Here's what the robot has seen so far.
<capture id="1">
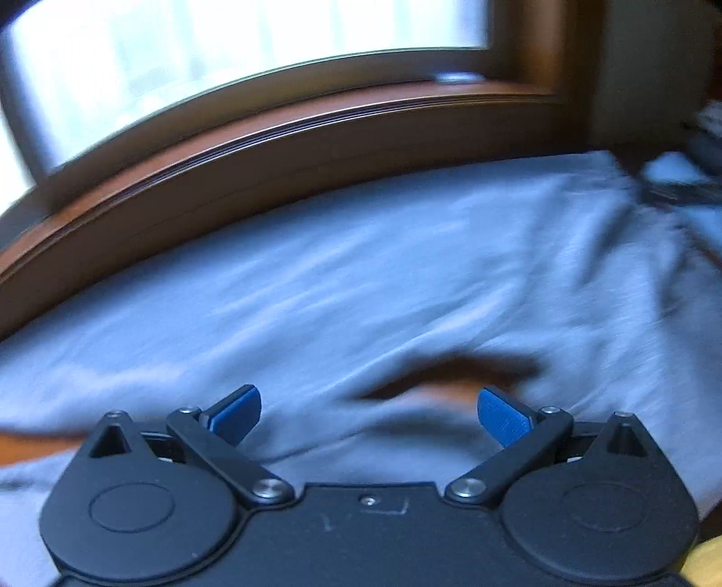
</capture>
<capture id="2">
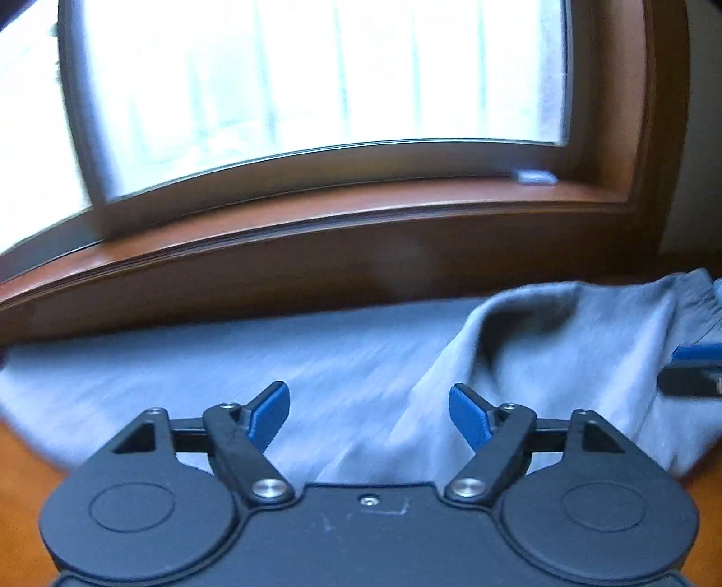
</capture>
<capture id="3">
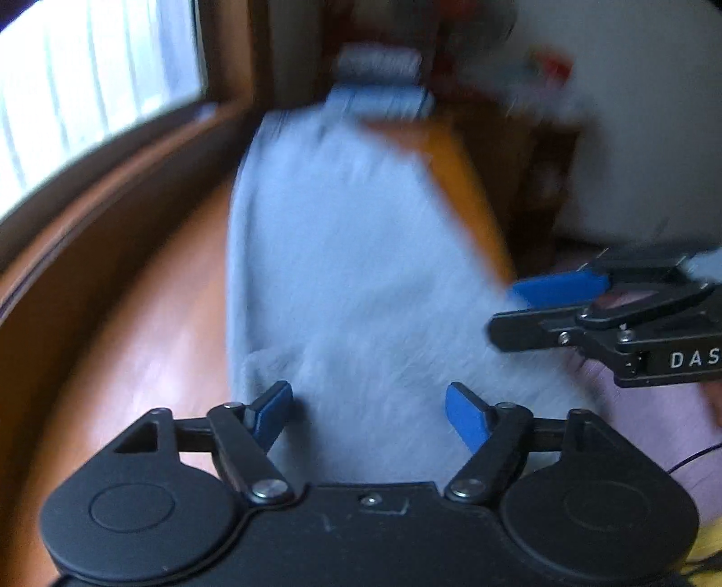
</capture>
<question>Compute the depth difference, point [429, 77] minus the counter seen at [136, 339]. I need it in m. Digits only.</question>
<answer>0.721</answer>
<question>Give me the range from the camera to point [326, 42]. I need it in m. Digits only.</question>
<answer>1.011</answer>
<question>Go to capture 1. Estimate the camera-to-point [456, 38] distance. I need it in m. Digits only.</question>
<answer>0.352</answer>
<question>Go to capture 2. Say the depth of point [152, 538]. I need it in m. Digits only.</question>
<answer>0.037</answer>
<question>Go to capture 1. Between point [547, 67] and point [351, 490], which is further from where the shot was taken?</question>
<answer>point [547, 67]</answer>
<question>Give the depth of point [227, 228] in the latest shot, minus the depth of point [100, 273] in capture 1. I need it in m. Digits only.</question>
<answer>0.090</answer>
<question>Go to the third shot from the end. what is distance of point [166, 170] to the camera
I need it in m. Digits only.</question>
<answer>0.268</answer>
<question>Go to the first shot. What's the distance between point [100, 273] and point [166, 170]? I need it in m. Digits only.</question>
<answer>0.146</answer>
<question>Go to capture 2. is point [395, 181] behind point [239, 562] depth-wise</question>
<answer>yep</answer>
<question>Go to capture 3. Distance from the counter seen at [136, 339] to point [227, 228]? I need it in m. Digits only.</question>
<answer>0.183</answer>
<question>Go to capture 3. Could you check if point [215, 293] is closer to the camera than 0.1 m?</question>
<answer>nope</answer>
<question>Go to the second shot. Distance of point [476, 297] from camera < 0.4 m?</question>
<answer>yep</answer>
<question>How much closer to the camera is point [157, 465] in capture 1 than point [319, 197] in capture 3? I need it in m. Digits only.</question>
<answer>0.331</answer>
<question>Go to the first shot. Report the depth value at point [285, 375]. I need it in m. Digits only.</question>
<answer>0.199</answer>
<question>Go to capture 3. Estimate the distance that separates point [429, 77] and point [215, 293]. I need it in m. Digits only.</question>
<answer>1.116</answer>
